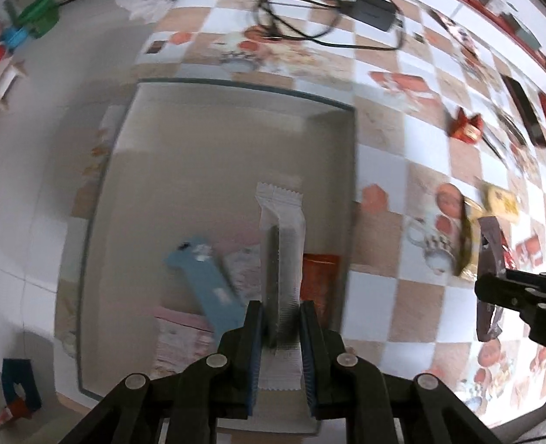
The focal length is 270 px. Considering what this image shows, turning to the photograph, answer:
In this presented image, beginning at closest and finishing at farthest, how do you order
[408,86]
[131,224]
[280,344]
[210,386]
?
1. [210,386]
2. [280,344]
3. [131,224]
4. [408,86]

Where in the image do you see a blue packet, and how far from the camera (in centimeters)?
[208,281], 19.8 centimeters

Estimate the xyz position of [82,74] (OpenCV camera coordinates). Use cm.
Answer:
(-31.1, -24.8, 30.5)

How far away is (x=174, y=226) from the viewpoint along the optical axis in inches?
8.70

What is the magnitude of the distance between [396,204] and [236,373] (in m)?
0.236

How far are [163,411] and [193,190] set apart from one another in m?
0.192

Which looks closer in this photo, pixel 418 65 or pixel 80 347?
pixel 80 347

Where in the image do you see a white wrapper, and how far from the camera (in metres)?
(282,250), 0.106 metres

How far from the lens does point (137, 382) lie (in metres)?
0.061

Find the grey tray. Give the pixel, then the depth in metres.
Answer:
(243, 89), 0.226 metres

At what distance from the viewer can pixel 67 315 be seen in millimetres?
194

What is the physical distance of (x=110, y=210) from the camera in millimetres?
214

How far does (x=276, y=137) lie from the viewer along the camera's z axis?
0.811ft

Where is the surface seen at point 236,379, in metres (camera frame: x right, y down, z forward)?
(-0.011, 0.045, 0.067)

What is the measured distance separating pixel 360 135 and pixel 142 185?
8.74 inches

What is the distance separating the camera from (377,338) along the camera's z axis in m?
0.224

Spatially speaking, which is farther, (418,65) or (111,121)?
(418,65)

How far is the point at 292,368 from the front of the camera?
0.374 feet

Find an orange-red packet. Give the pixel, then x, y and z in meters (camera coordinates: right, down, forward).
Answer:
(319, 285), at (0.036, 0.049, 0.203)

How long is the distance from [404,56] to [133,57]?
37.9 centimetres

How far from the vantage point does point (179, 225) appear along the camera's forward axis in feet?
0.728
